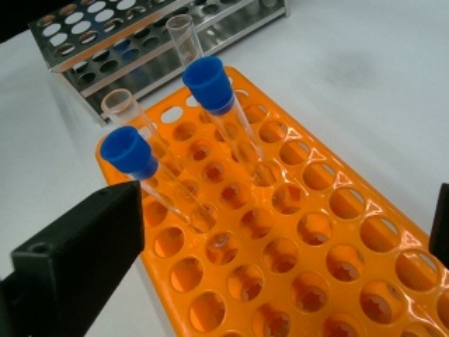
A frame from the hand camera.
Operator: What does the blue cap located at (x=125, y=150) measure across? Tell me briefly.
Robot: Just about 1.4 centimeters.
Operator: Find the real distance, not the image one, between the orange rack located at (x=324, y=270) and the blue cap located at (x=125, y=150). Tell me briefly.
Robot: The distance is about 10.5 centimeters.
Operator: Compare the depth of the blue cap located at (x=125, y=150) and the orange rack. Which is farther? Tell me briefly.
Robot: I'd go with the orange rack.
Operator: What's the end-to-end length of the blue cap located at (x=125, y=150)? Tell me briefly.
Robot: It's about 2.2 centimeters long.
